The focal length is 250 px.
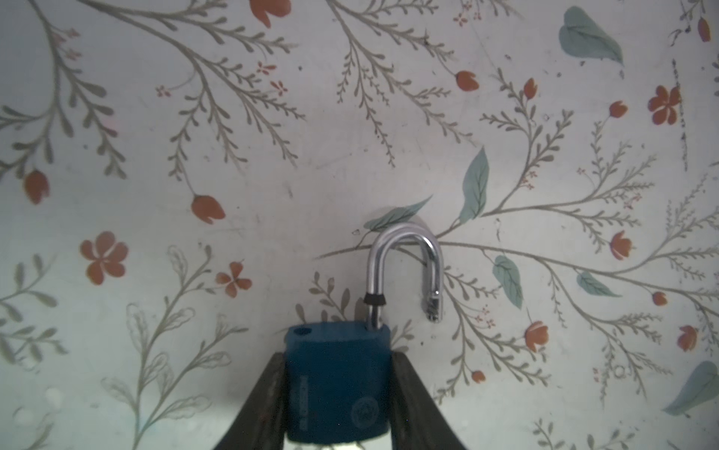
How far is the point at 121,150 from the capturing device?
8.9 centimetres

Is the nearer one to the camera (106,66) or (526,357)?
(106,66)

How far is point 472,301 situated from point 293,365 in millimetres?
75

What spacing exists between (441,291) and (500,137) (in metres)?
0.064

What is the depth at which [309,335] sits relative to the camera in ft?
0.279

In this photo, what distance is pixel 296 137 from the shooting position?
3.74 inches

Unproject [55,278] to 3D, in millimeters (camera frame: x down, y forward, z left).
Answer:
(18, 89, 100)

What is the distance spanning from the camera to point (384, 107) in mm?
98

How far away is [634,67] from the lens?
108 millimetres

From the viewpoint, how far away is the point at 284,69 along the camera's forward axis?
0.094 m

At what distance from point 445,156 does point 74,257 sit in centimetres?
14.2

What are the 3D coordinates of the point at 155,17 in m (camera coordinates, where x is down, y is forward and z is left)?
(-0.068, 0.089, 0.064)

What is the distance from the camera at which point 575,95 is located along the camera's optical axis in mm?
106

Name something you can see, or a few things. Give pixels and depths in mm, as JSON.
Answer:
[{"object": "blue padlock", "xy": [337, 390], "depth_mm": 81}, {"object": "sprung shackle", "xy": [376, 269], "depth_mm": 95}]

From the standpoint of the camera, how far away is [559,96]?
10.5 cm

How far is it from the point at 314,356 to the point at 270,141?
2.83 inches
